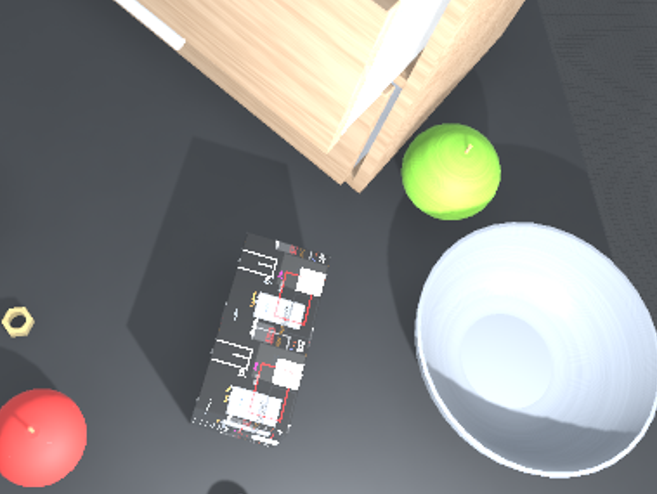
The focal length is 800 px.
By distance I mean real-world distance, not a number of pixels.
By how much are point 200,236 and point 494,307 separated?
24.9cm

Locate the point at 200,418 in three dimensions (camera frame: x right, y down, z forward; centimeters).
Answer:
(-8.9, 11.9, 56.2)

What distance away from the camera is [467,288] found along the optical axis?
663 millimetres

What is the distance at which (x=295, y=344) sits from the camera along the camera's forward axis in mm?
556

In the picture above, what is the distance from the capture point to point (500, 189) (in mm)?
721

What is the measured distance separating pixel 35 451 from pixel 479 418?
0.325m

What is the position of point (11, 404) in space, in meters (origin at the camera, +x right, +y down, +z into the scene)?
(-0.211, 0.105, 0.530)

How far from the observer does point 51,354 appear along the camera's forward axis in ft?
1.947

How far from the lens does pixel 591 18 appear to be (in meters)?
1.759

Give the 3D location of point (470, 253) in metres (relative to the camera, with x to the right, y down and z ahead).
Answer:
(0.113, 0.005, 0.646)

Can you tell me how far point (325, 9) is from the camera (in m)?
0.395

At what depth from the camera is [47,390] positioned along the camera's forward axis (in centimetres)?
54.4

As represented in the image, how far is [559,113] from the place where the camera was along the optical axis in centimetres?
76.3

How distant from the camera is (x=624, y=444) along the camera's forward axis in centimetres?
59.4
